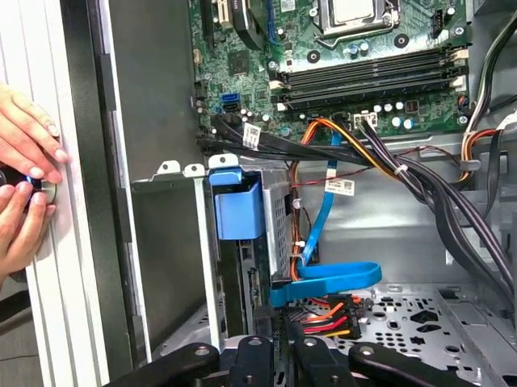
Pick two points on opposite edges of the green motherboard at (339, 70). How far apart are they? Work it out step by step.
Real span ≈ 24.1 cm
Endpoints: (195, 70), (467, 70)
Span in the image = 467 − 195 = 272 px
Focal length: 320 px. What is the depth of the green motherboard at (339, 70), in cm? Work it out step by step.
Depth = focal length × real span ÷ span in the image = 320 × 24.1 ÷ 272 = 28.4 cm
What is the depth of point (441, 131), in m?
0.28
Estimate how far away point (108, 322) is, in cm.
18.8
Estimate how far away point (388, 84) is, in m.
0.27
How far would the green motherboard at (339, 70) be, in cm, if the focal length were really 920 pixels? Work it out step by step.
Depth = focal length × real span ÷ span in the image = 920 × 24.1 ÷ 272 = 81.5 cm
